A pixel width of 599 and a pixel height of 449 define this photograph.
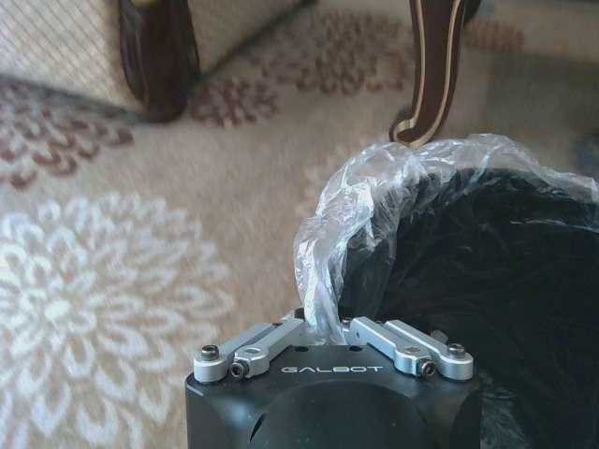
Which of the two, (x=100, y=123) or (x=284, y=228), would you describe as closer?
(x=284, y=228)

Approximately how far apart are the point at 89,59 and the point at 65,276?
38.5cm

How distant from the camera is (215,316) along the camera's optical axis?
474mm

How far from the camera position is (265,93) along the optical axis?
86.9cm

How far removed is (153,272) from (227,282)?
0.109 meters

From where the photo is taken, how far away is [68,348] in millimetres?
442

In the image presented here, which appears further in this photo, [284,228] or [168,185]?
[168,185]

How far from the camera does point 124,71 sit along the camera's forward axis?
2.105 ft

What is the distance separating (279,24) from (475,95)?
652 millimetres

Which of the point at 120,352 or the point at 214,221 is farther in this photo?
the point at 214,221

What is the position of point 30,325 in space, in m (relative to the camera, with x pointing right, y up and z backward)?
(-0.342, -0.121, -0.461)

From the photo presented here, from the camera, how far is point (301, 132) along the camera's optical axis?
30.02 inches

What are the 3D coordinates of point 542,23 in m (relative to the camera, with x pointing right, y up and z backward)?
(0.792, 0.679, -1.201)

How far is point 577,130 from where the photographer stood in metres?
0.777

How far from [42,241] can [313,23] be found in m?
1.008

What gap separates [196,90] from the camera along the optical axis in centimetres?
87.2

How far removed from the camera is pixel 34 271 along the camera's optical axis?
1.698ft

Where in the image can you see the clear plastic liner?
[330,257]
